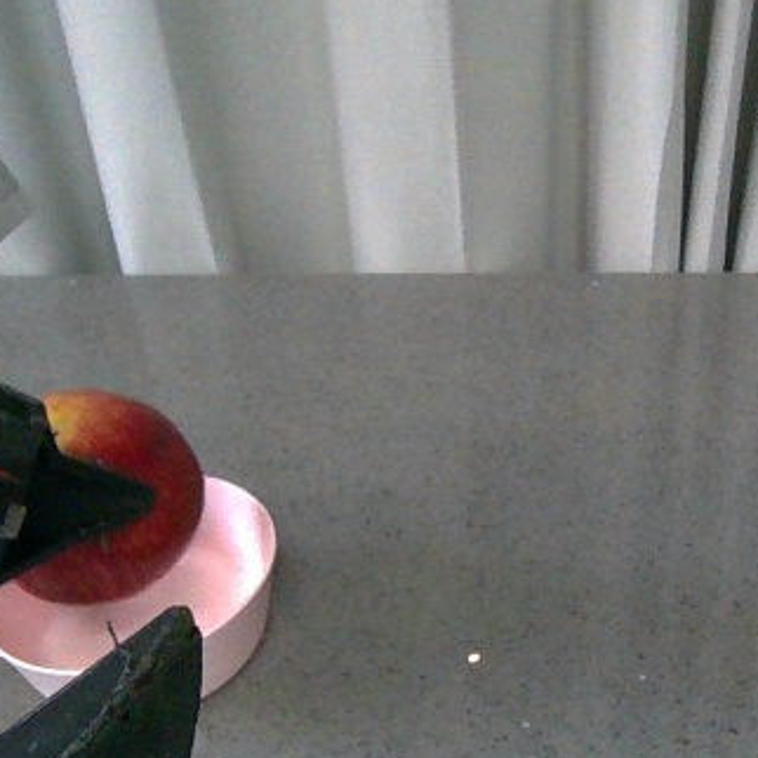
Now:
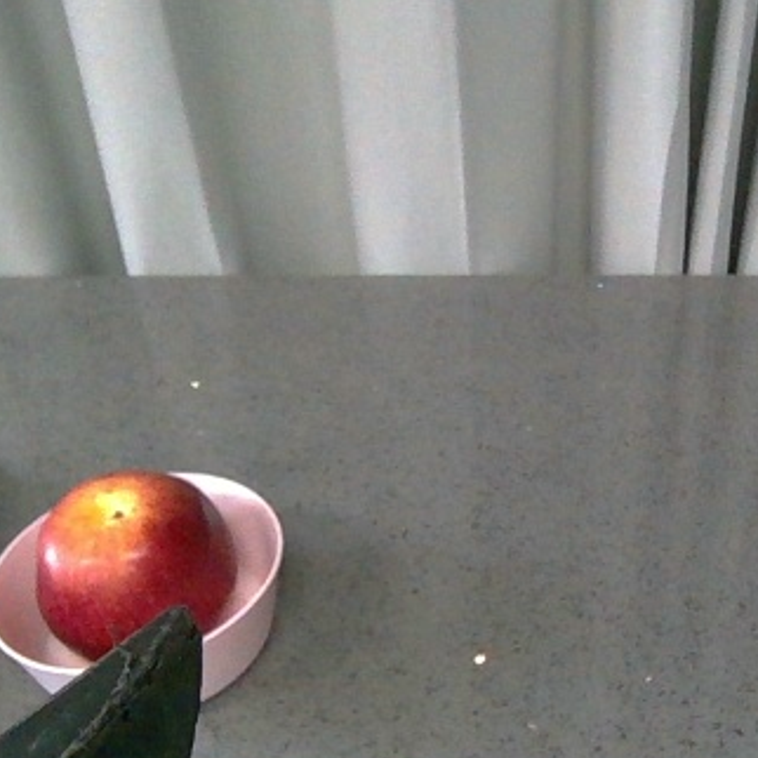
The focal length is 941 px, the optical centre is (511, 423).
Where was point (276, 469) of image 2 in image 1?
[270, 468]
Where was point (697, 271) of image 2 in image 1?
[693, 269]
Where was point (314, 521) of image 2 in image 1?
[308, 520]
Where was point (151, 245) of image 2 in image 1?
[146, 245]
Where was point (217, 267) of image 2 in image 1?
[212, 265]
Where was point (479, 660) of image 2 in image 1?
[473, 659]
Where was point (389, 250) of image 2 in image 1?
[384, 248]
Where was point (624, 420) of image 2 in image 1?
[620, 418]
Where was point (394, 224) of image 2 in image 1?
[389, 223]
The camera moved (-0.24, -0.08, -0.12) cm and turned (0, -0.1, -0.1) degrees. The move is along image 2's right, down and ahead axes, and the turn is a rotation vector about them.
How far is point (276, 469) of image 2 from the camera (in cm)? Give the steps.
Match in image 1: (270, 468)
Lens distortion: small
Corrected for the turn = (270, 468) rotated by (0, 0.1, 0.1) degrees = (272, 468)
Disparity in x = 272 - 276 = -4 px, too small to triangulate
Depth by eye ≈ 51.0 cm
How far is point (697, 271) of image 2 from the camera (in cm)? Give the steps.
Match in image 1: (693, 269)
Lens distortion: small
Corrected for the turn = (693, 269) rotated by (0, 0.1, 0.1) degrees = (695, 269)
Disparity in x = 695 - 697 = -2 px, too small to triangulate
Depth by eye ≈ 72.4 cm
